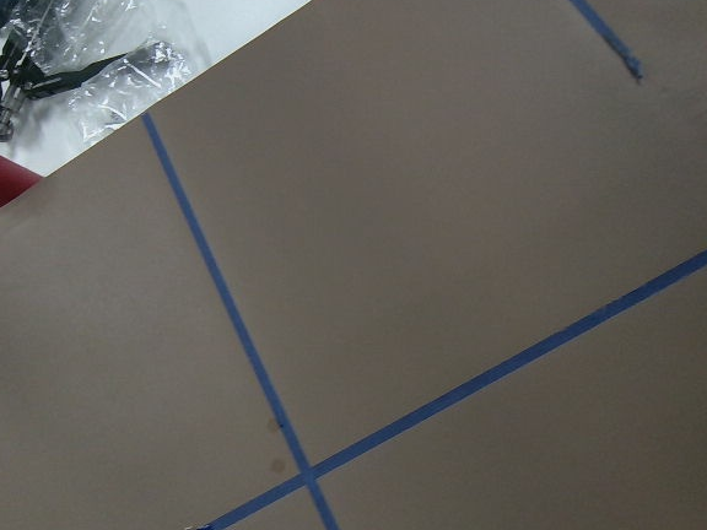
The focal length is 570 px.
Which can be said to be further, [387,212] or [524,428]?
[387,212]

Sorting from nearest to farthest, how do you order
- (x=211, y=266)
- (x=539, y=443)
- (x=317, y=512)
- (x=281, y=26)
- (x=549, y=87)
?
(x=539, y=443), (x=317, y=512), (x=549, y=87), (x=211, y=266), (x=281, y=26)

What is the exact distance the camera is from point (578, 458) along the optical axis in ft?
1.342

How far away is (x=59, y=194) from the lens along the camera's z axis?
60.1 centimetres

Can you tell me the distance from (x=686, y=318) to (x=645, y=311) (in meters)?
0.028

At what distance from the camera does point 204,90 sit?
580 millimetres

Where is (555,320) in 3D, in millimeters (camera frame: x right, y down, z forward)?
(155, 43, 436)

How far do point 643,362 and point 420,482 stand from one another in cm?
18.9

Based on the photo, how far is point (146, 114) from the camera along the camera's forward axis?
0.594 metres

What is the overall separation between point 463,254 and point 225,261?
21.7cm

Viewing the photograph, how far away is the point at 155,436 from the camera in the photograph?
1.659 ft

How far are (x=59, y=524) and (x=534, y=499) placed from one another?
415 millimetres

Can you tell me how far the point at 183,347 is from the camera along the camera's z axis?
1.702 feet

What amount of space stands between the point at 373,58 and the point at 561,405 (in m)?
0.346

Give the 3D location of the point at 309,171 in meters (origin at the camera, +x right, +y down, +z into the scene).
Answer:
(-0.040, -0.086, 0.525)

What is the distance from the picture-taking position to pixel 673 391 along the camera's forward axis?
40.2cm

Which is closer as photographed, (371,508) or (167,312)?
(371,508)

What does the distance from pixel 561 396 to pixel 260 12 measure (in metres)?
0.573

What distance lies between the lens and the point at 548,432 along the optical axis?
0.419 metres

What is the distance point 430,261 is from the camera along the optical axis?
0.474m

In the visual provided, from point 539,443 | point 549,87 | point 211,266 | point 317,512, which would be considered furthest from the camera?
point 211,266

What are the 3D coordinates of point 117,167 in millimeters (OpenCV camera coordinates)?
(-240, -99, 588)

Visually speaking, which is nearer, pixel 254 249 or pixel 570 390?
pixel 570 390
